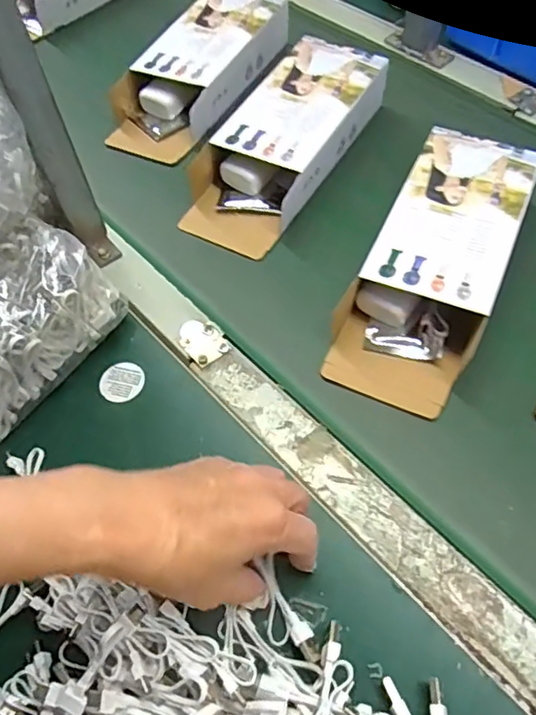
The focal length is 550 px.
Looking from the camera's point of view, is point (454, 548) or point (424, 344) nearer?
point (454, 548)

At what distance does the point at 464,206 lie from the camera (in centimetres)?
44.7

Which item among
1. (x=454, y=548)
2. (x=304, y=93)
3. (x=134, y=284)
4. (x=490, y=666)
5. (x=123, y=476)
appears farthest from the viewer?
(x=304, y=93)

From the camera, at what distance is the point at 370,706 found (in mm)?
300

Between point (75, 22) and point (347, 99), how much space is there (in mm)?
445

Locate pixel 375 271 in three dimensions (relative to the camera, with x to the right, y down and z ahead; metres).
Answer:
(0.081, -0.066, 0.420)

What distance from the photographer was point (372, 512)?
372 mm

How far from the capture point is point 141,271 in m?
0.50

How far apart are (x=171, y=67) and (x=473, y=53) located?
1.110 feet

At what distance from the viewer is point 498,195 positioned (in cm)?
45.1

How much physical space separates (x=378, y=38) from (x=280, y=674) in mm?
676

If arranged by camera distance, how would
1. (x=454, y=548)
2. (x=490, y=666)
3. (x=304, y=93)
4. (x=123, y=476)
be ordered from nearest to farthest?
(x=123, y=476) < (x=490, y=666) < (x=454, y=548) < (x=304, y=93)

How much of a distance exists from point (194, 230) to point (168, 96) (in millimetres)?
175

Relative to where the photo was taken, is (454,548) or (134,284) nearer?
(454,548)

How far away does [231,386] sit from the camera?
429mm

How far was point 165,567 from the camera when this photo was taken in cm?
24.6

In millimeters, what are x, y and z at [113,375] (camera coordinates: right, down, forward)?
(-121, 14, 434)

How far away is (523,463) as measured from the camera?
1.274 ft

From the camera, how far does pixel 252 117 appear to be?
0.53m

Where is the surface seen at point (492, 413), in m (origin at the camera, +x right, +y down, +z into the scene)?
(0.166, 0.042, 0.409)

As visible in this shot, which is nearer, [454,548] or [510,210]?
[454,548]

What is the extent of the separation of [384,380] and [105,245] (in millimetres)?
277

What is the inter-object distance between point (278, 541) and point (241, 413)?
14.4 centimetres
